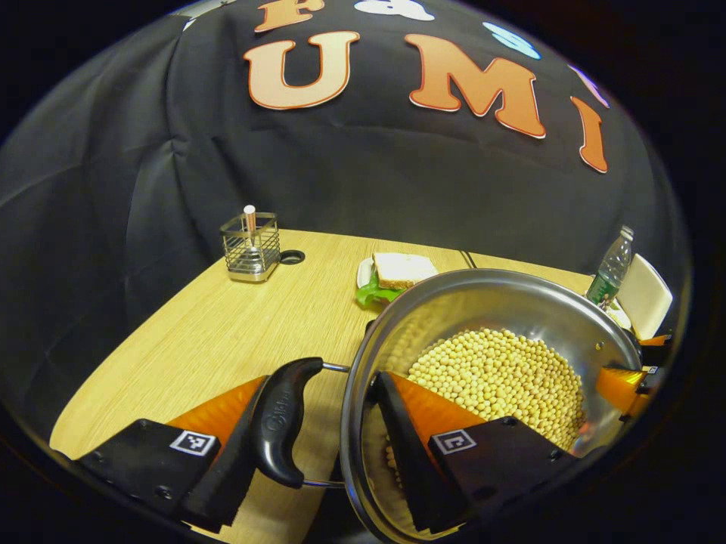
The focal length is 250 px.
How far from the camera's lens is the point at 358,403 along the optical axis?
0.328ft

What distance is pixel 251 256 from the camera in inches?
13.34

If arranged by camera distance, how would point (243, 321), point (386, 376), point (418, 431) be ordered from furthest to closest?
point (243, 321), point (386, 376), point (418, 431)

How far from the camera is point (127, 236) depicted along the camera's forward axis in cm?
34.2

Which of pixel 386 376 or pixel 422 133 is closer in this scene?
pixel 386 376

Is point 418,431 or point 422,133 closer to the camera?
point 418,431

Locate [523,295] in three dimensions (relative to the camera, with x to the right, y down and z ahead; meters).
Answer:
(0.164, 0.025, 0.200)

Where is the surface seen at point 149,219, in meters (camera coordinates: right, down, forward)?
(-0.514, -0.154, 0.398)

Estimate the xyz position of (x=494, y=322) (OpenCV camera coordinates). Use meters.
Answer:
(0.138, 0.057, 0.215)

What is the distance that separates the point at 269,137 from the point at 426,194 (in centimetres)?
39.8

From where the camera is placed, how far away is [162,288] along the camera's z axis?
479 mm

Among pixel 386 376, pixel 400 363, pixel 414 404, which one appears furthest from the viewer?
pixel 400 363

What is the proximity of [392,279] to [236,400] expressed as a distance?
257 mm

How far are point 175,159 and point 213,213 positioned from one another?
0.229 meters

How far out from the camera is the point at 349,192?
0.523 metres

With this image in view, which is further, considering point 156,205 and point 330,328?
point 156,205

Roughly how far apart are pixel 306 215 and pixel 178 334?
44.0 cm

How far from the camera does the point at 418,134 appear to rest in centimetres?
42.1

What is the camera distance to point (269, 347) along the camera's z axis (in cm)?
23.8

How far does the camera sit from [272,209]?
0.570 metres

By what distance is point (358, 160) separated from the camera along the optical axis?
475 millimetres

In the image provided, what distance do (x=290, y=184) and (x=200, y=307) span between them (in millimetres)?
399

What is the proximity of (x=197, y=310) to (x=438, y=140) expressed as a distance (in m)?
0.568
